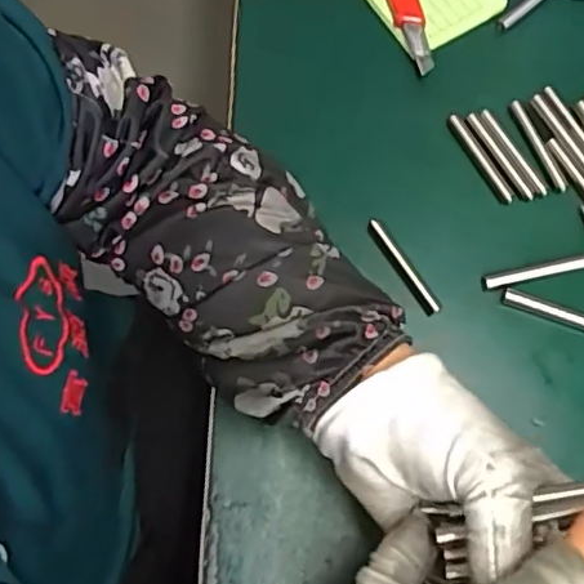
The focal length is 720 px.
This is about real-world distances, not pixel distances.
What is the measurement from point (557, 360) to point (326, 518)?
0.141 m

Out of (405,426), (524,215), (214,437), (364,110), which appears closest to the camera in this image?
(405,426)

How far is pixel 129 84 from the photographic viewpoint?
32.4 centimetres

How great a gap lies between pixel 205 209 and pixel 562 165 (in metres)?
0.201

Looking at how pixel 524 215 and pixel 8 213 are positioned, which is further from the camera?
pixel 524 215

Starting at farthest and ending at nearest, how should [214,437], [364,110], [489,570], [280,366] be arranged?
1. [364,110]
2. [214,437]
3. [280,366]
4. [489,570]

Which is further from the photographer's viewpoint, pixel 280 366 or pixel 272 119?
pixel 272 119

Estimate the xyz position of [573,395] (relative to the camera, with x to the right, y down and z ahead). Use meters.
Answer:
(0.143, 0.053, 0.360)

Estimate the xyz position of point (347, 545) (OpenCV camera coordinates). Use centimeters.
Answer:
(2.6, 11.7, 33.5)

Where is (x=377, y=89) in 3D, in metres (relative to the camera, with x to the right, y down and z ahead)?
(0.051, -0.121, 0.421)

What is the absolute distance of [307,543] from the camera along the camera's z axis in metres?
0.334

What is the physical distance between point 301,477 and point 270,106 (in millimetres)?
219

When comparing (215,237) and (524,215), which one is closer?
(215,237)

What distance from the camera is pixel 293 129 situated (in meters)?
0.427

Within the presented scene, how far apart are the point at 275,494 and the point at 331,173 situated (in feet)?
0.603

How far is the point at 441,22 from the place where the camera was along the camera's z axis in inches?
16.50

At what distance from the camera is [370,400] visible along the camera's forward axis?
0.897 feet

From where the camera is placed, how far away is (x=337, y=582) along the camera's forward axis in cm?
33.1

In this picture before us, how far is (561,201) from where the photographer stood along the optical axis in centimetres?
38.0

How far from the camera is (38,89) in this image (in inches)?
11.21

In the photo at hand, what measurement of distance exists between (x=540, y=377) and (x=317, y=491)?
0.128m

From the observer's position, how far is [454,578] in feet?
0.846

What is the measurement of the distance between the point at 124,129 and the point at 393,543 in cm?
20.3
